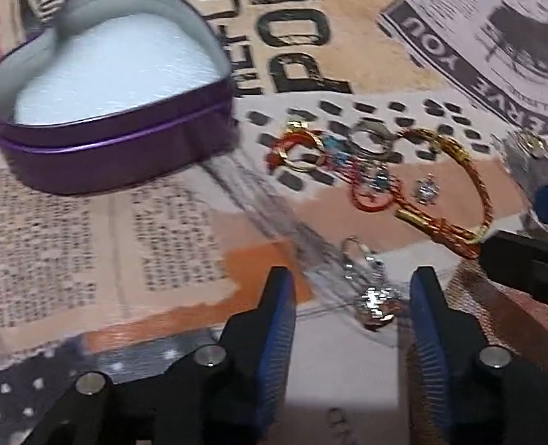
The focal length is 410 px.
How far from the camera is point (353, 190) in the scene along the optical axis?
0.536 ft

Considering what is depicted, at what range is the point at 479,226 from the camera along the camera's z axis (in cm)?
16.0

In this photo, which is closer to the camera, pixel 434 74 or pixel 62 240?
pixel 62 240

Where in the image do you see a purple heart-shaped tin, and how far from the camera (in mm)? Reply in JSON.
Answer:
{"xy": [107, 101], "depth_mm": 140}

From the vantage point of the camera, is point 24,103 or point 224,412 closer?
point 224,412

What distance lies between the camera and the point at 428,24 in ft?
0.737

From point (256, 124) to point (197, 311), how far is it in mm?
88

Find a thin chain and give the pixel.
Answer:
(376, 297)

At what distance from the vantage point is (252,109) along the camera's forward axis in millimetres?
178

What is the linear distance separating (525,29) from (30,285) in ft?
1.141

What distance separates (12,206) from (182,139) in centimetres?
7.5

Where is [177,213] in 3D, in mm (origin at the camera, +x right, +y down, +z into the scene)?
(-35, -3, 143)

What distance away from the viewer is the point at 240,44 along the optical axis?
7.68 inches

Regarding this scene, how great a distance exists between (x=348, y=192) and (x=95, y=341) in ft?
0.363

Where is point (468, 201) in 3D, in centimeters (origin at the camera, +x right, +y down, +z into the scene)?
(8.6, -0.8, 16.8)

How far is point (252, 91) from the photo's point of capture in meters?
0.182

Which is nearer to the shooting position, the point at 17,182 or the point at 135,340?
the point at 135,340

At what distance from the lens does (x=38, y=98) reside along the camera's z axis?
14.0cm

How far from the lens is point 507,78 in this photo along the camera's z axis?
0.224m
